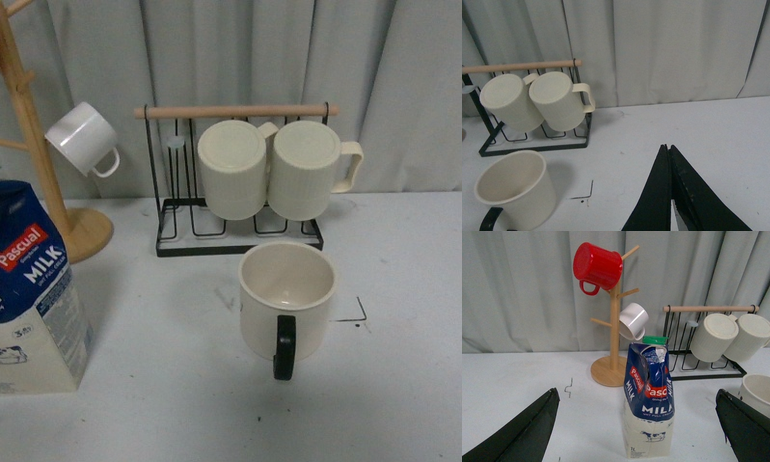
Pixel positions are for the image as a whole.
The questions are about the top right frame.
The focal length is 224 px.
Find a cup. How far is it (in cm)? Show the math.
Position in the image: (514, 187)
Edges: (493, 164), (552, 211)
Apparent size = sqrt((552 - 493)^2 + (211 - 164)^2) = 75 px
Physical size: about 11.7 cm
Distance from the camera = focal length * physical size / apparent size = 224 * 11.7 / 75 = 34.9 cm
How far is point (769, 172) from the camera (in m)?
0.417
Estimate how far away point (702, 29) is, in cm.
48.8
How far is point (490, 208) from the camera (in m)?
0.279
